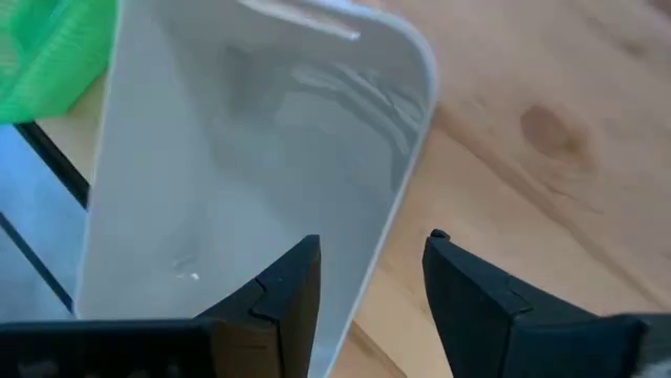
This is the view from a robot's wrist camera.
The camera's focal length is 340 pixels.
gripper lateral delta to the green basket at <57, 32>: left 0.180 metres
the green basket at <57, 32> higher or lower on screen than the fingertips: higher
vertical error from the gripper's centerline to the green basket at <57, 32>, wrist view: up 0.073 metres
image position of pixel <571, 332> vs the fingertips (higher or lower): lower
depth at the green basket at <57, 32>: 0.201 metres
